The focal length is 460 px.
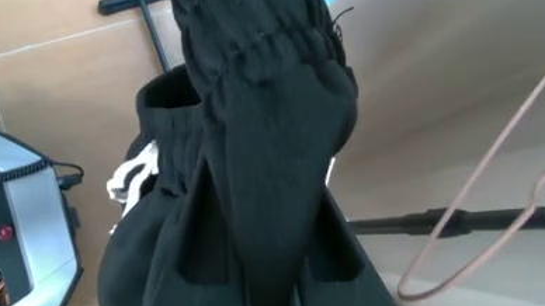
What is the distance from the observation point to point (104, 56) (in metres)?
1.220

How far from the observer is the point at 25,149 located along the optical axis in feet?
2.915

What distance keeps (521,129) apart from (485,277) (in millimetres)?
287

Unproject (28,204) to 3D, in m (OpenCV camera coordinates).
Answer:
(-0.506, 0.106, 0.882)

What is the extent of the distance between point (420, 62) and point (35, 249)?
82.9 centimetres

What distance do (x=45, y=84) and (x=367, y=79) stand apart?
2.711ft

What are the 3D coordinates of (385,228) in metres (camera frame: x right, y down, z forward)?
(0.144, 0.098, 0.610)

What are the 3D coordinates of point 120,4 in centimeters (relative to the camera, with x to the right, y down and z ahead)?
(-43.1, -41.9, 123.7)

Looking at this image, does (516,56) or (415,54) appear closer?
(516,56)

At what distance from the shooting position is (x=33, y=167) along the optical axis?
88.3 cm

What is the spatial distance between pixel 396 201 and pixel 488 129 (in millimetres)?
247

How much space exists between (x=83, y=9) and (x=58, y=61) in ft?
0.555

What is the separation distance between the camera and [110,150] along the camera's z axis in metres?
1.183

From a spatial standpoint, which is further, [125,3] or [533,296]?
[125,3]

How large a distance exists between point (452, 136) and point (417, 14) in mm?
225

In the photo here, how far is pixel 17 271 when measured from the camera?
0.857 meters

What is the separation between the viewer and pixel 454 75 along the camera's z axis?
800 millimetres

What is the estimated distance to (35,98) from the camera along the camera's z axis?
1.144 metres

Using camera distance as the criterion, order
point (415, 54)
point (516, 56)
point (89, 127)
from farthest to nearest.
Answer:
point (89, 127), point (415, 54), point (516, 56)

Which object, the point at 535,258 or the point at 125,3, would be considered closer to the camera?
the point at 535,258

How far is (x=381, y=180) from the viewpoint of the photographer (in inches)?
40.94

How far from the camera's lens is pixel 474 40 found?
2.391ft

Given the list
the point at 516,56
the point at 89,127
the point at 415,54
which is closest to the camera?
the point at 516,56
